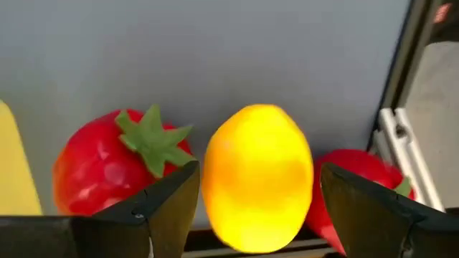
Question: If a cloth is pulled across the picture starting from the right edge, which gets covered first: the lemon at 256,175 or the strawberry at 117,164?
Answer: the lemon

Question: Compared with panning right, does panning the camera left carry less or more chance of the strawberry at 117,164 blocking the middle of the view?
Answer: more

